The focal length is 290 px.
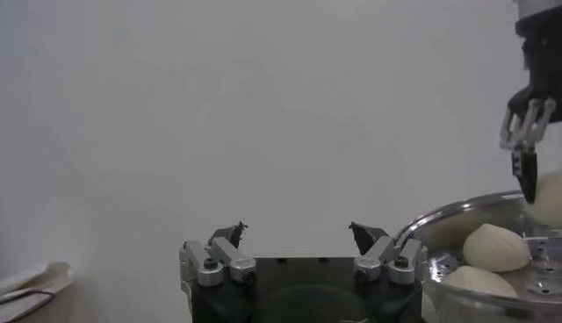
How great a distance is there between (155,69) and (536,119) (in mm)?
629

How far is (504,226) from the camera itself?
0.437 metres

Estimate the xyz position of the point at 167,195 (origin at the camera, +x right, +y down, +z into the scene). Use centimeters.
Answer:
(-24.8, 7.0, 62.2)

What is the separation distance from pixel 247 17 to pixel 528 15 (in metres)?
0.487

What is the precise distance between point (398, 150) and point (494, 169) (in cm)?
22.4

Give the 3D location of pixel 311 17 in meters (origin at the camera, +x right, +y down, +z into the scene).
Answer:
(0.061, -0.310, 0.613)

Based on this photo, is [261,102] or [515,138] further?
[261,102]

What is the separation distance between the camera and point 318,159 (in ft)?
2.067

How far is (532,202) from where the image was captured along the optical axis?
0.971 feet

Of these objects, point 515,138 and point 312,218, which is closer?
point 515,138

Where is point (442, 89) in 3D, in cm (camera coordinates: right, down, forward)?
(34.9, -15.8, 62.6)

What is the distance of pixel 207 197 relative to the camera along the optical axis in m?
0.626

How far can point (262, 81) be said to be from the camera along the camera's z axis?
616 millimetres

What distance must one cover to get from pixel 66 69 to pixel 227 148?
0.373 m

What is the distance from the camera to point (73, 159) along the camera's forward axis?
608 millimetres

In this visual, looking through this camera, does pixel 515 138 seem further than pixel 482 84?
No

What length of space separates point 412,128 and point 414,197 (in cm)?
15.4

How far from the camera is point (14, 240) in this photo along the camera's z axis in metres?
0.614

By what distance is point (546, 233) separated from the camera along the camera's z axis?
1.378ft

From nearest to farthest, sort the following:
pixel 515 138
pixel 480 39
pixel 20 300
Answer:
pixel 515 138 → pixel 20 300 → pixel 480 39

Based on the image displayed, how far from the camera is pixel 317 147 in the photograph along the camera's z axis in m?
0.629

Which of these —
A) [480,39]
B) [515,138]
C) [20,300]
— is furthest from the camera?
[480,39]

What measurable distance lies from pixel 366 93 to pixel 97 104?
0.574 meters
